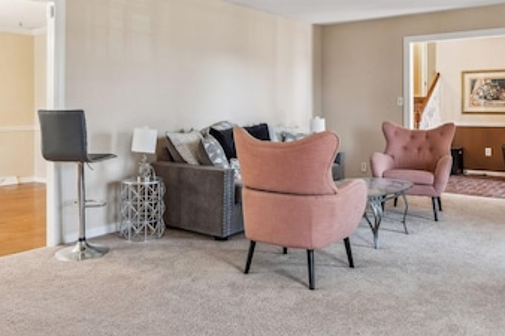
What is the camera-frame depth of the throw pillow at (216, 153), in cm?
454.7
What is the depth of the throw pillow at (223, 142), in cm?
505.5
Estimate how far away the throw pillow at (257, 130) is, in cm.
569.9
